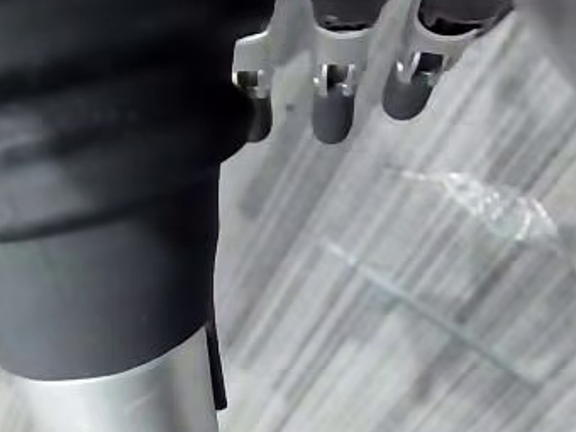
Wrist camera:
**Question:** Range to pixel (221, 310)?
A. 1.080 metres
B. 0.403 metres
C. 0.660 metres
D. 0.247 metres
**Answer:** C. 0.660 metres

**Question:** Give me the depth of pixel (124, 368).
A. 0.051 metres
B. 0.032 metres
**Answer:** A. 0.051 metres

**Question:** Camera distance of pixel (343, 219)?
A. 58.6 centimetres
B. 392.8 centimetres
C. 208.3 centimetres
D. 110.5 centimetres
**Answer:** A. 58.6 centimetres

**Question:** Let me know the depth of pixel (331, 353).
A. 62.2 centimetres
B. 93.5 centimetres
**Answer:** A. 62.2 centimetres

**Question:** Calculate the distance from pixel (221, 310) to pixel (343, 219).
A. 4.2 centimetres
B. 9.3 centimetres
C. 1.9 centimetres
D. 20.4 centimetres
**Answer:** D. 20.4 centimetres

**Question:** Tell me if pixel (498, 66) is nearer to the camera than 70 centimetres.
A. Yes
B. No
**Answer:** A. Yes

